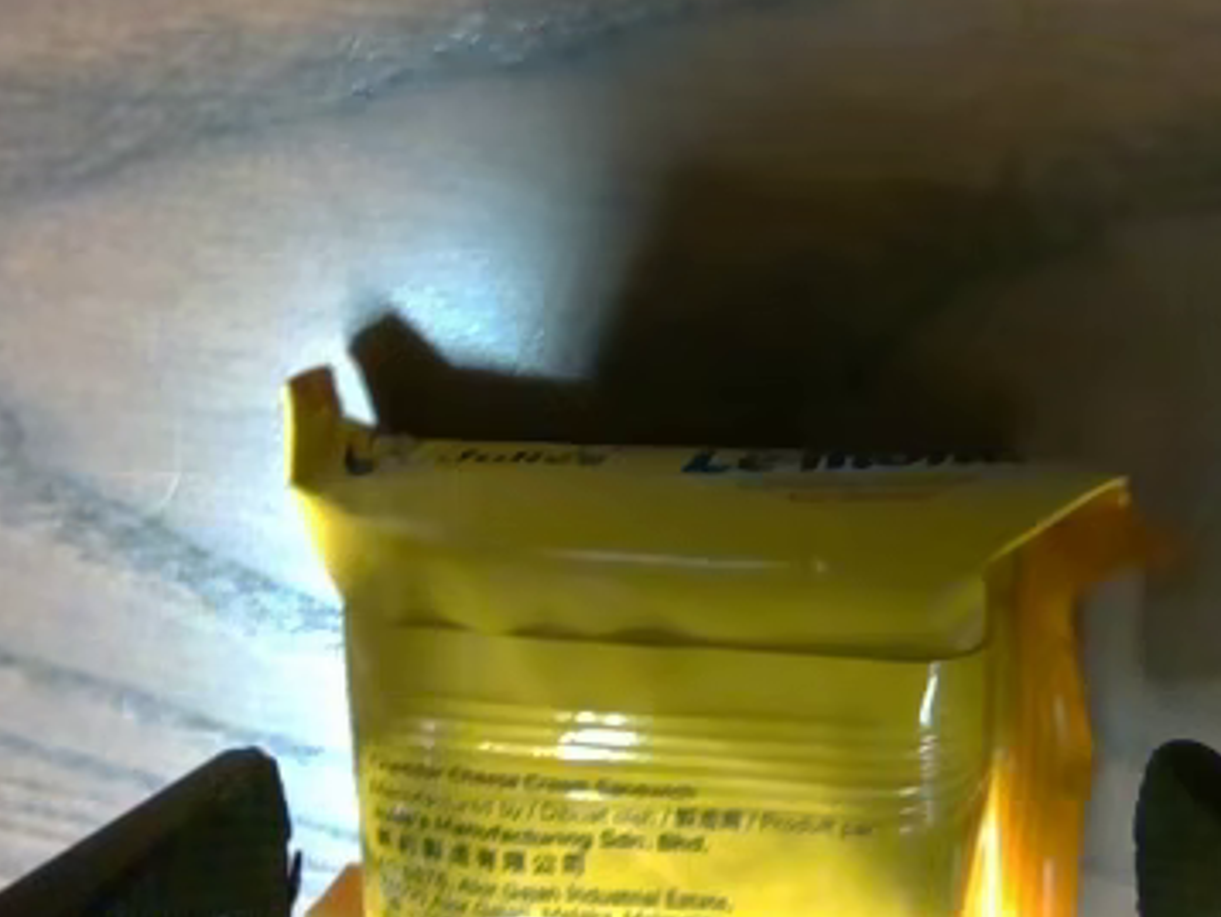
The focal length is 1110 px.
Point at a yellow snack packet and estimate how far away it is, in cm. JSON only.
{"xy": [692, 709], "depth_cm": 8.7}
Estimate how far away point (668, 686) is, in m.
0.086
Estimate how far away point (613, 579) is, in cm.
8.6
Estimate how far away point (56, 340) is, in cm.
11.6
